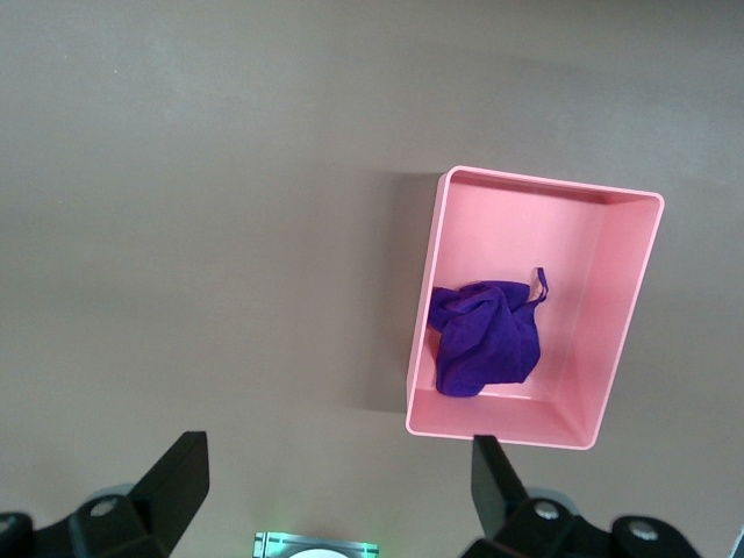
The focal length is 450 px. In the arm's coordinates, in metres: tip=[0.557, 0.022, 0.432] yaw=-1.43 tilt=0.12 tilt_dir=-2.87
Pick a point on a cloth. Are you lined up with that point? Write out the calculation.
Cloth: at (483, 337)
Spot straight below the gripper: (357, 249)
Offset right in the image ≈ 0.161 m
Offset up in the image ≈ -0.114 m
Image right, in the arm's axes = (cos(yaw), sin(yaw)) = (cos(-1.43), sin(-1.43)) = (0.140, -0.990)
Image up, in the arm's axes = (-sin(yaw), cos(yaw)) = (0.990, 0.140)
Move = offset right × image right + offset up × image up = 0.161 × (0.140, -0.990) + (-0.114) × (0.990, 0.140) = (-0.090, -0.175) m
Target = tip + move = (0.557, 0.022) + (-0.090, -0.175) = (0.467, -0.153) m
Length of the move = √((-0.090)² + (-0.175)²) = 0.197 m
Lined up (within 0.02 m)? 0.197 ≥ 0.02, so no
